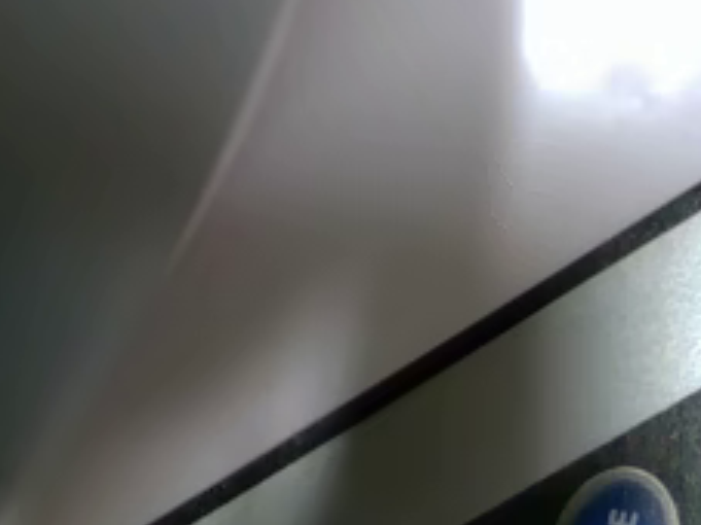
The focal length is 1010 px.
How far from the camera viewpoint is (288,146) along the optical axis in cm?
9.0

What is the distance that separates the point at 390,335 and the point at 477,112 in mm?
21

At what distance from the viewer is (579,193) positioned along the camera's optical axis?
0.283 ft

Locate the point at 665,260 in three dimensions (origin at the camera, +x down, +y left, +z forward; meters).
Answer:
(0.000, -0.027, 0.086)

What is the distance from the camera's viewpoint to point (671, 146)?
8.5 centimetres

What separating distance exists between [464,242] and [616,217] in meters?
0.01

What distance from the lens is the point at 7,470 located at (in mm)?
96

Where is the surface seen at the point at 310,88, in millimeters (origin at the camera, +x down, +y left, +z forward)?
(-15, 4, 89)

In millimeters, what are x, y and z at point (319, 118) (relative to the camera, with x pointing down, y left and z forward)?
(-13, 3, 90)

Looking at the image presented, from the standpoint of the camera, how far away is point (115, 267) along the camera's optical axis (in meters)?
0.09

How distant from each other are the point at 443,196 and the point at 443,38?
0.01 meters

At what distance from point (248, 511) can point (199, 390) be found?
0.01 m

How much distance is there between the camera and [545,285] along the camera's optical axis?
8.7cm

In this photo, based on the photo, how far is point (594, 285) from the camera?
87mm

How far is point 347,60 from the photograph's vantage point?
89mm

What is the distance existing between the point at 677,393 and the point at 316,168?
3.7cm

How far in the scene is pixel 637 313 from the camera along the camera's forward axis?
87mm
